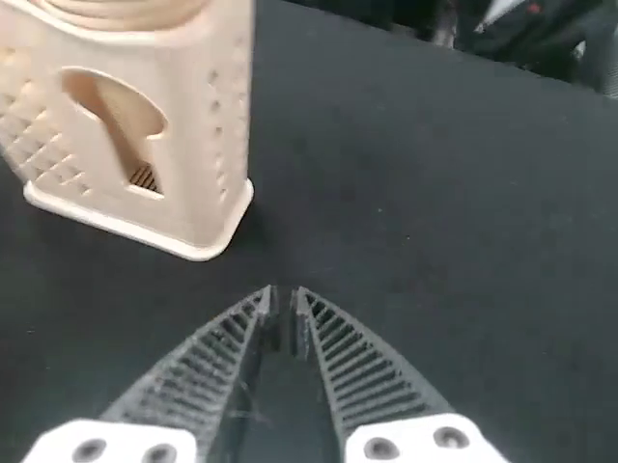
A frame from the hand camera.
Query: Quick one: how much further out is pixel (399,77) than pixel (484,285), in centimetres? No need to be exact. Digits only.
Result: 8
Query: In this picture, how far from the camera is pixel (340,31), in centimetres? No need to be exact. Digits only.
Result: 38
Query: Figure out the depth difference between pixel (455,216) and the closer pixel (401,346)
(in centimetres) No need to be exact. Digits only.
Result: 5
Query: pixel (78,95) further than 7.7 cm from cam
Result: Yes
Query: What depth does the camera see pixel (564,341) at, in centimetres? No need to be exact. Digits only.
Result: 26
